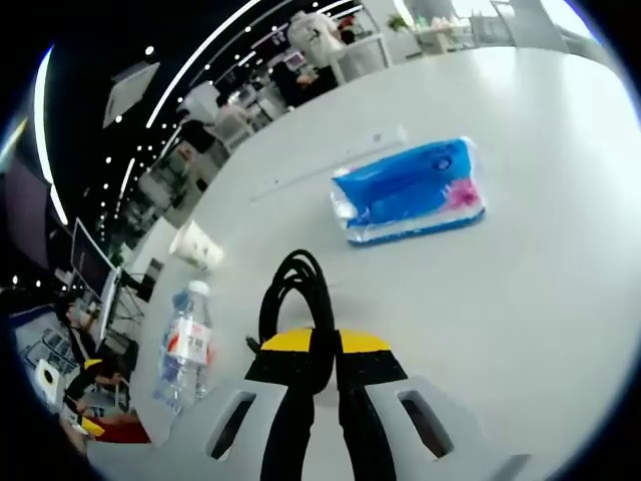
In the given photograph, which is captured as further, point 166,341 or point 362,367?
point 166,341

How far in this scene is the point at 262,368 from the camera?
6.6 cm

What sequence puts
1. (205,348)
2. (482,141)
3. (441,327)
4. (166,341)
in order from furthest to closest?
(166,341) > (205,348) > (482,141) > (441,327)

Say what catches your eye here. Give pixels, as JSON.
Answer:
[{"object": "coiled black cable", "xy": [295, 296]}, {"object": "counter", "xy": [541, 301]}]

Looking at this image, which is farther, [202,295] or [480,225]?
[202,295]

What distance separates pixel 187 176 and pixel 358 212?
17.249 ft

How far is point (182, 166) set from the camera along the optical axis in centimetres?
396.7

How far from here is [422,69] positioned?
42.0 centimetres

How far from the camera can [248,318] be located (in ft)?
0.702

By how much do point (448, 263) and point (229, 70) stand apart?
3574 mm

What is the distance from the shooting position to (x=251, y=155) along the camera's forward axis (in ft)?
2.091

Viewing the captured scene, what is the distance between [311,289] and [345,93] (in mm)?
660

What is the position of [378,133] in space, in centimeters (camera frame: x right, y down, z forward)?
(8.4, -16.2, 30.0)

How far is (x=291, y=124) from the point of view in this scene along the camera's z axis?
24.30 inches

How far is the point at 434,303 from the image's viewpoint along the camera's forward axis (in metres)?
0.129

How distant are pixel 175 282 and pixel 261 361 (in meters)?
0.475

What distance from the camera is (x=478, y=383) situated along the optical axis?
0.079 m

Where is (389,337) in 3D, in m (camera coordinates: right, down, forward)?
(0.045, 0.071, 0.132)
